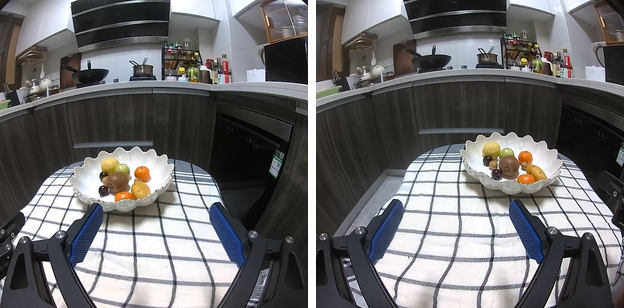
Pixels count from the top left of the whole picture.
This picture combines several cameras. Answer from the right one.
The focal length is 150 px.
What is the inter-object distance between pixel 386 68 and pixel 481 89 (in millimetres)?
1179

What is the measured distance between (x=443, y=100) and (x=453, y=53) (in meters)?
0.717

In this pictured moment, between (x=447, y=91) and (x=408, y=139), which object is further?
(x=408, y=139)

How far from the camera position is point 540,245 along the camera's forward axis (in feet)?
0.196

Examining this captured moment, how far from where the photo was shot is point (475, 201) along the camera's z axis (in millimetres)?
314

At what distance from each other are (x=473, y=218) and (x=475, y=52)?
143.4 centimetres

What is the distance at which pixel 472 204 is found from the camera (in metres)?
0.308

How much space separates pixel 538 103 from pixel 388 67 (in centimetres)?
150.2

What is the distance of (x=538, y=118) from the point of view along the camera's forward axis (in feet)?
2.907

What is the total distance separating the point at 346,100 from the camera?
0.622m

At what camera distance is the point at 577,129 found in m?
0.645

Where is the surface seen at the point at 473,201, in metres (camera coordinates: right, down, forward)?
(0.008, 0.106, 0.316)

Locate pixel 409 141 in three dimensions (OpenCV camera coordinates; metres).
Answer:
(-0.441, -0.099, 1.009)

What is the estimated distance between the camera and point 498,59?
3.894 feet

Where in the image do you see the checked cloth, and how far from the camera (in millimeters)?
[457,237], 229 millimeters

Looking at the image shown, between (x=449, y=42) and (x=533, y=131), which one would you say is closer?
(x=533, y=131)

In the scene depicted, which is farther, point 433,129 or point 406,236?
point 433,129

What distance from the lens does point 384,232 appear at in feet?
0.218
